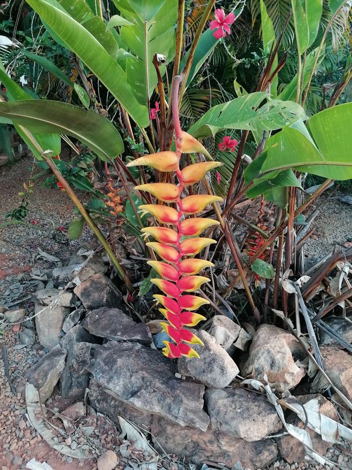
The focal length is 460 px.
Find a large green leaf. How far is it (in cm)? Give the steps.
Pixel: (248, 115)
Edges: (190, 127), (301, 108)
Size in the image = √((301 - 190)² + (127 - 108)²) = 113 px
Physical size ≈ 26.6 cm
Depth = focal length · physical size / size in the image = 460 · 26.6 / 113 = 108.3 cm
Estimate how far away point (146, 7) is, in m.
0.979
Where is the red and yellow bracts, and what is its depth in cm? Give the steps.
Pixel: (178, 242)
Edges: (175, 128), (180, 355)
Size in the image = √((180 - 175)² + (355 - 128)²) = 227 px
Physical size ≈ 49.1 cm
Depth = focal length · physical size / size in the image = 460 · 49.1 / 227 = 99.5 cm
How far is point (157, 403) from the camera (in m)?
1.389
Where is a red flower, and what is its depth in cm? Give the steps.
Pixel: (221, 23)
Edges: (217, 38), (224, 11)
Size in the image = √((224 - 217)² + (38 - 11)²) = 28 px
Physical size ≈ 7.8 cm
Depth = focal length · physical size / size in the image = 460 · 7.8 / 28 = 128.1 cm
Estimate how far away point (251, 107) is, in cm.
108.4
